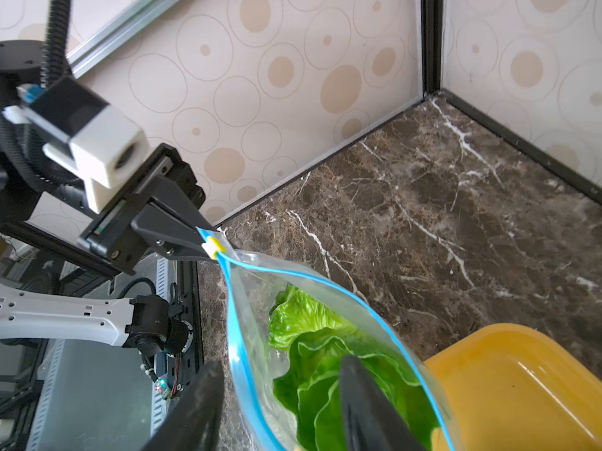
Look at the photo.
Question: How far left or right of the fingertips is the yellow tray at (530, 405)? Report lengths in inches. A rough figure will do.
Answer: 12 in to the right

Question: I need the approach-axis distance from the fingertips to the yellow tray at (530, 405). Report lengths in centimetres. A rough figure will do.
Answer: 13 cm

